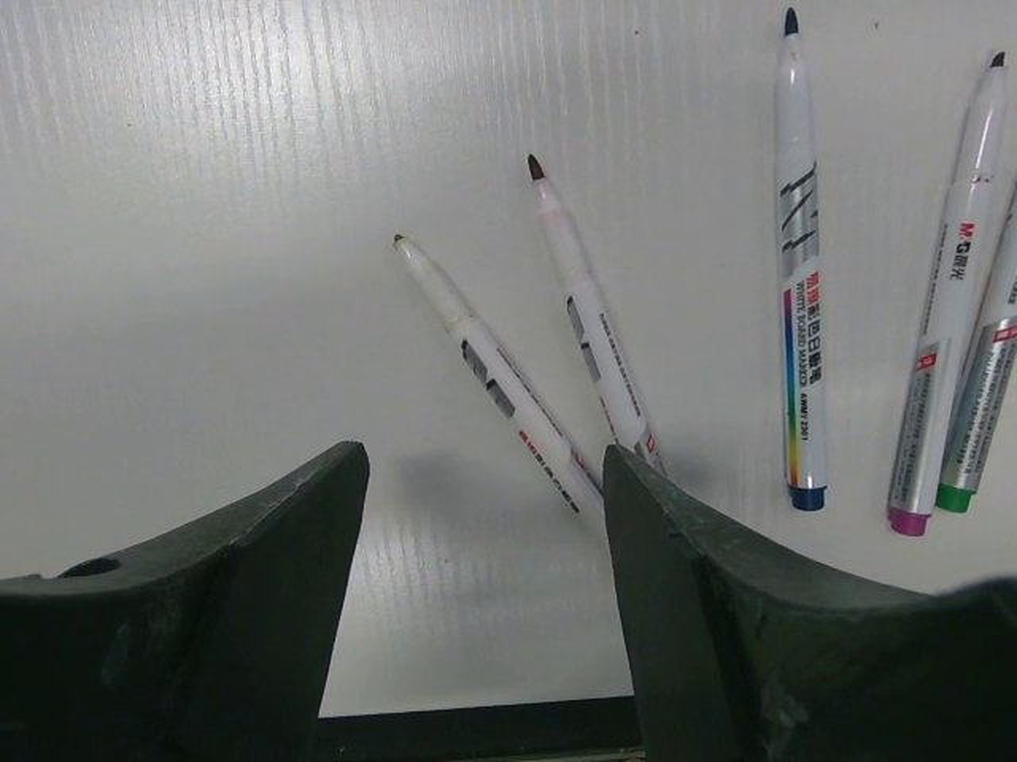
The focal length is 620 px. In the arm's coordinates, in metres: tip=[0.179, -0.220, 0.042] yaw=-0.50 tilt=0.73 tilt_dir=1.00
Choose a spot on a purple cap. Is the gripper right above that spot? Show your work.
Purple cap: pixel (906, 523)
Going straight down, the gripper lands at: (506, 435)
Offset right in the picture ≈ 0.117 m
Offset up in the picture ≈ -0.026 m
Picture right, in the arm's axes = (cos(yaw), sin(yaw)) = (cos(-0.50), sin(-0.50)) = (0.878, -0.479)
Picture up, in the arm's axes = (-sin(yaw), cos(yaw)) = (0.479, 0.878)
Move = offset right * picture right + offset up * picture up = 0.117 * (0.878, -0.479) + (-0.026) * (0.479, 0.878) = (0.090, -0.079) m
New position = tip + move = (0.179, -0.220) + (0.090, -0.079) = (0.269, -0.299) m
Distance to move = sqrt(0.090^2 + (-0.079)^2) = 0.120 m
Lined up (within 0.02 m)? 0.120 >= 0.02, so no
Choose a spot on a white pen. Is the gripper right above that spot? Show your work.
White pen: pixel (962, 230)
Going straight down, the gripper lands at: (506, 435)
Offset right in the picture ≈ 0.123 m
Offset up in the picture ≈ 0.057 m
Picture right, in the arm's axes = (cos(yaw), sin(yaw)) = (cos(-0.50), sin(-0.50)) = (0.878, -0.479)
Picture up, in the arm's axes = (-sin(yaw), cos(yaw)) = (0.479, 0.878)
Move = offset right * picture right + offset up * picture up = 0.123 * (0.878, -0.479) + 0.057 * (0.479, 0.878) = (0.135, -0.009) m
New position = tip + move = (0.179, -0.220) + (0.135, -0.009) = (0.314, -0.229) m
Distance to move = sqrt(0.135^2 + (-0.009)^2) = 0.135 m
Lined up (within 0.02 m)? 0.135 >= 0.02, so no
